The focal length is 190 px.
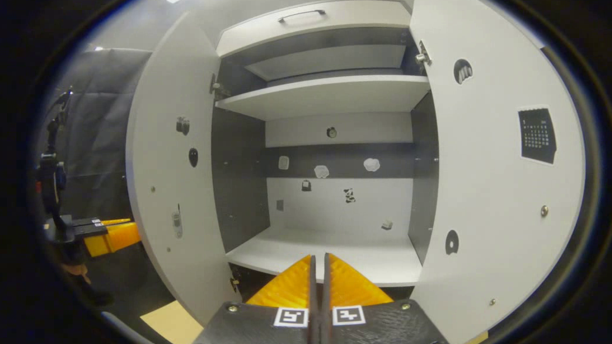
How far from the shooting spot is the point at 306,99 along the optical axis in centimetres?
43.4

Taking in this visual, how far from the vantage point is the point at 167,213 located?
0.30 m

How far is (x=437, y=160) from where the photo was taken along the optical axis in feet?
0.97

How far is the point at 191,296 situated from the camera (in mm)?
285

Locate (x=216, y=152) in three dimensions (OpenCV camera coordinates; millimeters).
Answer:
(-237, -59, 453)

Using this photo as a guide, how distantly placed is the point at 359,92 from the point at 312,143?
287 millimetres

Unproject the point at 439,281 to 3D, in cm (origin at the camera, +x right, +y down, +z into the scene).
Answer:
(19.6, 18.4, 18.0)

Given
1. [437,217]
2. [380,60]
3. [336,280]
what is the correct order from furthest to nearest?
[380,60]
[437,217]
[336,280]

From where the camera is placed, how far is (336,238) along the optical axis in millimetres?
576

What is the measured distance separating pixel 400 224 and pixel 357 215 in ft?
0.51

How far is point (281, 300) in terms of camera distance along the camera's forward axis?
0.08m

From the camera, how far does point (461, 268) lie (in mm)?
133

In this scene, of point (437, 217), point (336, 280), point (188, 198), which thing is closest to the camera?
point (336, 280)

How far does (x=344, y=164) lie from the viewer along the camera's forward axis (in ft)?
1.96

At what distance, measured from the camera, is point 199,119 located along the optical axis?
38.3 centimetres

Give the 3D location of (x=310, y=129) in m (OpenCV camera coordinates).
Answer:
(0.014, -0.163, 0.625)

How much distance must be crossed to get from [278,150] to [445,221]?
575mm

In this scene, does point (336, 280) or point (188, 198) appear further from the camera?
point (188, 198)

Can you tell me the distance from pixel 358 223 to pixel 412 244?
203 millimetres

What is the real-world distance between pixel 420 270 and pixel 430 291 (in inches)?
5.15

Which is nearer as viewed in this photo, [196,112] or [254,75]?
[196,112]

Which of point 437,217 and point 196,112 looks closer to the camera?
point 437,217

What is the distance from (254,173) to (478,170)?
1.975ft
